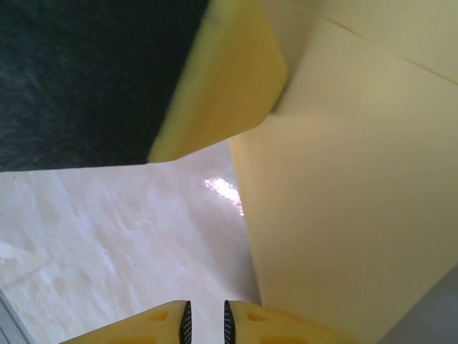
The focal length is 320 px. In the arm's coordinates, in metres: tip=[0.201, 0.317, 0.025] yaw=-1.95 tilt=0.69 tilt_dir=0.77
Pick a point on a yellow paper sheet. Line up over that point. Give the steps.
Yellow paper sheet: at (349, 174)
Going straight down, the gripper lands at: (236, 295)
Gap right in the picture ≈ 0.032 m
Gap up in the picture ≈ 0.043 m
Picture right, in the arm's axes = (cos(yaw), sin(yaw)) = (cos(-1.95), sin(-1.95)) = (-0.370, -0.929)
Picture up, in the arm's axes = (-sin(yaw), cos(yaw)) = (0.929, -0.370)
Move = gap right · picture right + gap up · picture up = 0.032 · (-0.370, -0.929) + 0.043 · (0.929, -0.370) = (0.028, -0.046) m
Target = tip + move = (0.201, 0.317) + (0.028, -0.046) = (0.229, 0.271) m
Distance to move = √(0.028² + (-0.046)²) = 0.054 m
Lined up before the move (within 0.02 m)? 0.054 ≥ 0.02, so no
